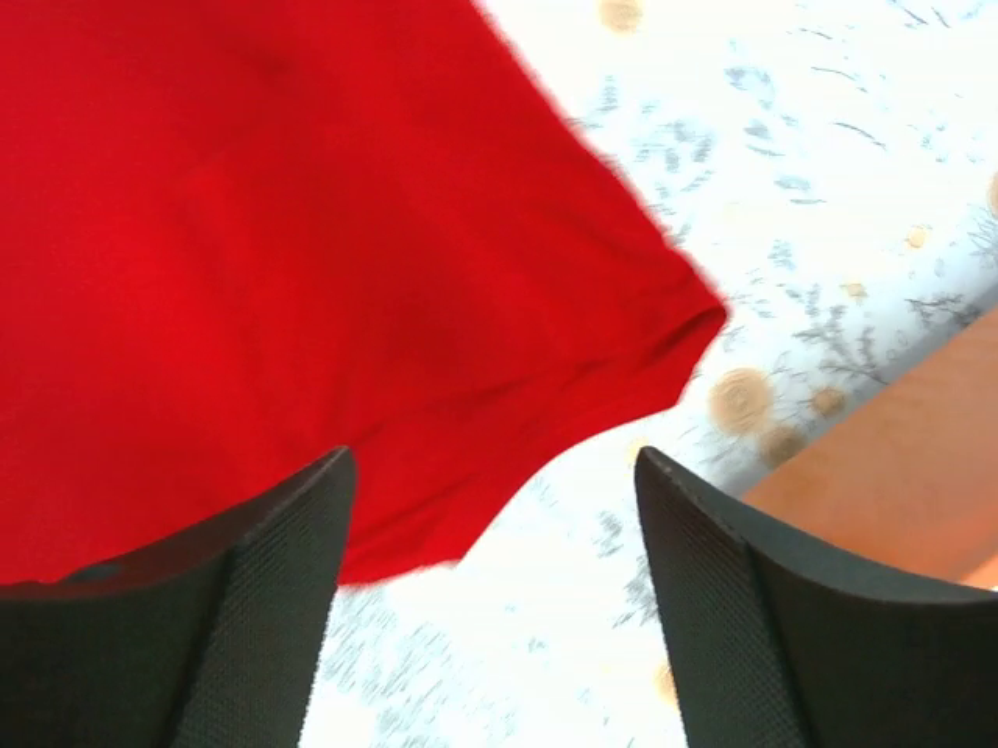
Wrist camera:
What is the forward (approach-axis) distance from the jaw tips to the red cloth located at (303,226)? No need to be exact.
18cm
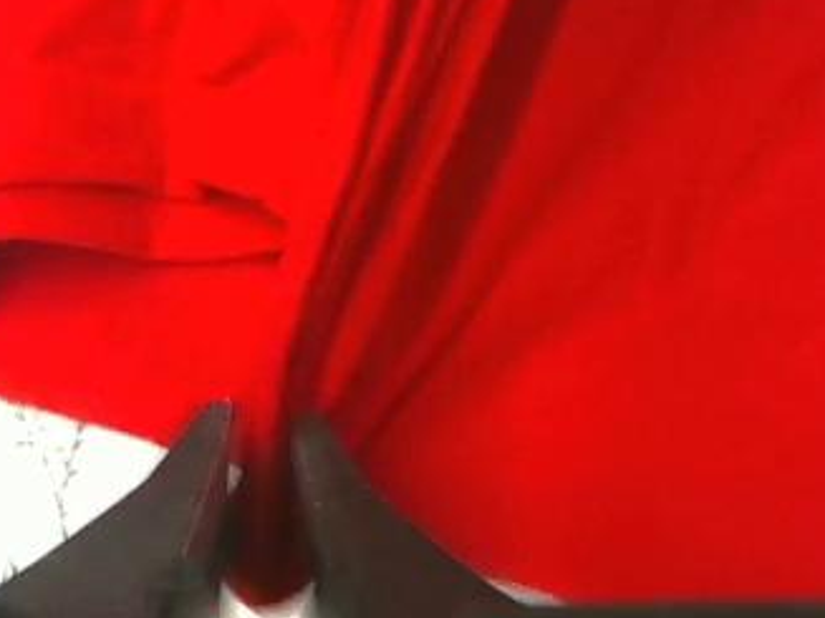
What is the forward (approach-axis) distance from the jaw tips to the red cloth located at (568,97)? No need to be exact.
5cm
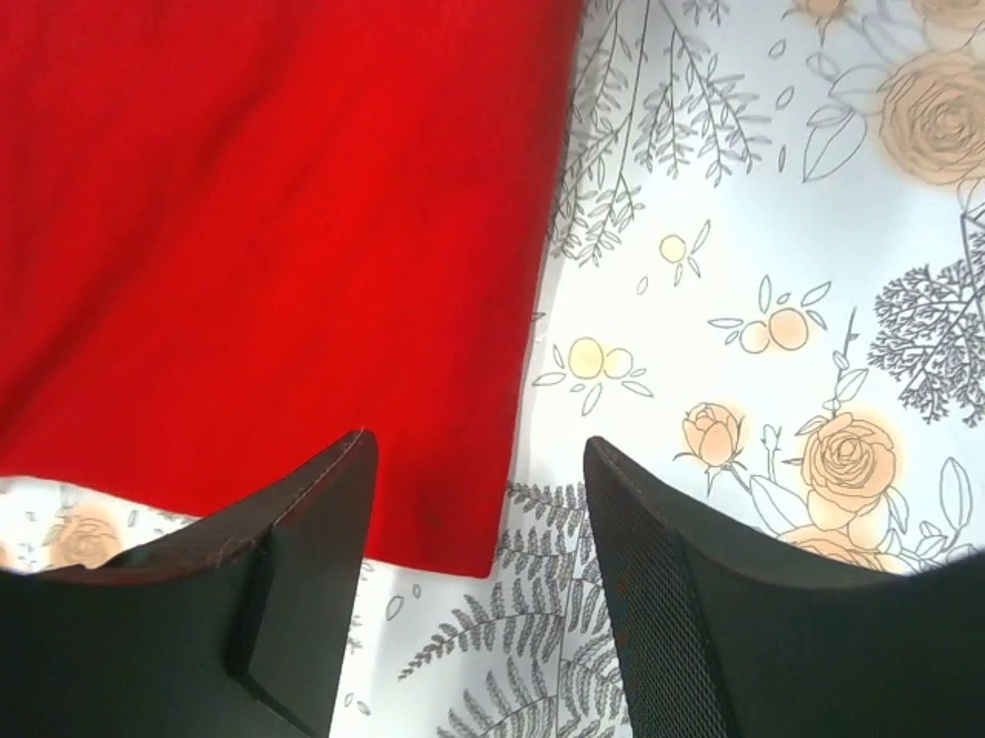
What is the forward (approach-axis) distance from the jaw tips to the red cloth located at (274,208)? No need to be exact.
8cm
